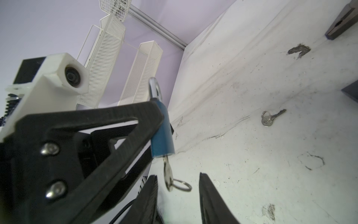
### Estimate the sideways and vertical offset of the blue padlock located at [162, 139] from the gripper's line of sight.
left: 0.8cm / up: 3.4cm

